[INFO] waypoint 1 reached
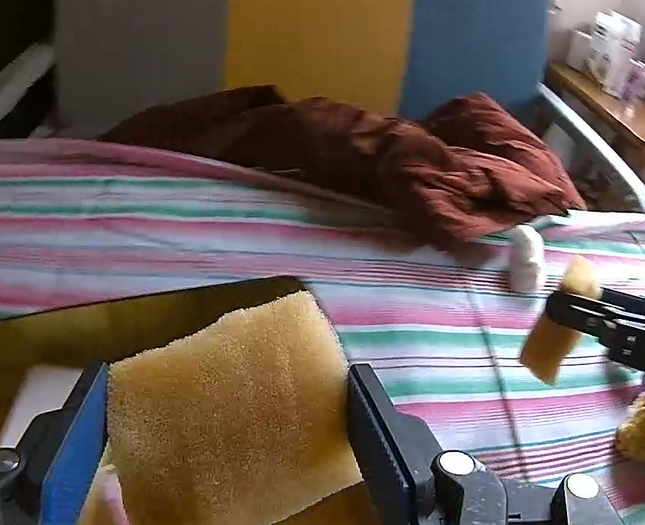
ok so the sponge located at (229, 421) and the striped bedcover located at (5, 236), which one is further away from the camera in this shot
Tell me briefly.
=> I'd go with the striped bedcover.
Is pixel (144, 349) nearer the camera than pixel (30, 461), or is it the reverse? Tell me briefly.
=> Pixel (30, 461) is closest.
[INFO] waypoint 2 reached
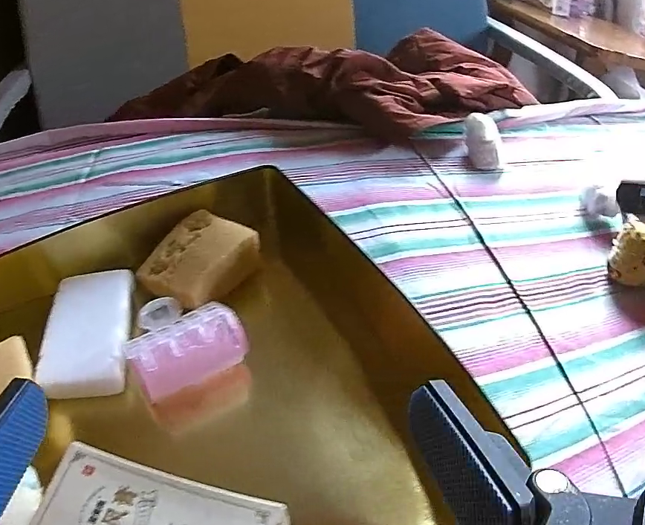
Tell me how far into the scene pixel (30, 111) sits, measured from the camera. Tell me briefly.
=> Roughly 85.6 centimetres.
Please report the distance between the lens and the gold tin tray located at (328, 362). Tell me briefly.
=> It's 27.4 centimetres away.
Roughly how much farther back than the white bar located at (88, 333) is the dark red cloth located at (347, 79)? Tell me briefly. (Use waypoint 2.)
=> Something like 19.6 centimetres.
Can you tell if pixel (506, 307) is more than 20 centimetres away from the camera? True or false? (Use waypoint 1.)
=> True.
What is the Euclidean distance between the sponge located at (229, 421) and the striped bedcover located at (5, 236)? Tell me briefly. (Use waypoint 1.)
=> My estimate is 35.9 centimetres.
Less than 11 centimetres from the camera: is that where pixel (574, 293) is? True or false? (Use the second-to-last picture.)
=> False.
